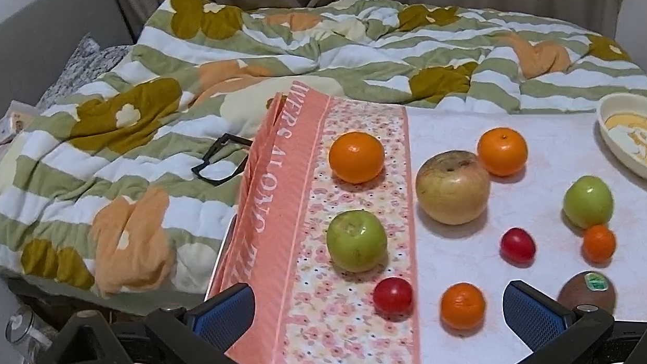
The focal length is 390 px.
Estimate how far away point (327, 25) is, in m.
1.13
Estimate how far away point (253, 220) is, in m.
0.38
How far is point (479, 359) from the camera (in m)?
0.28
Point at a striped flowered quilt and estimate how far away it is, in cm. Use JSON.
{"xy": [171, 96], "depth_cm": 88.5}
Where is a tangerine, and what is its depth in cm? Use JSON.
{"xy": [462, 306], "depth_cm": 28.6}
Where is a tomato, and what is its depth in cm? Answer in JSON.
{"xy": [393, 295], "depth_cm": 30.4}
